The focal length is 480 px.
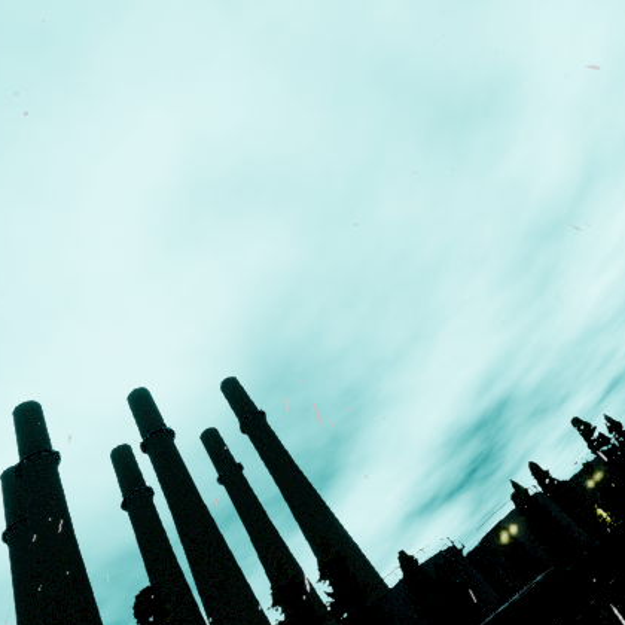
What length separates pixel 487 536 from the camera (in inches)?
2641

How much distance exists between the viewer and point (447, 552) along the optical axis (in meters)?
56.5

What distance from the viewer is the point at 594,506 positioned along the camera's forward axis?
62.7m

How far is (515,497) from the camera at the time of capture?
204 feet

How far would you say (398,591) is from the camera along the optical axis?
52237 mm

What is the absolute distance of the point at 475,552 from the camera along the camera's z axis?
67312 mm

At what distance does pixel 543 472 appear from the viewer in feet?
266
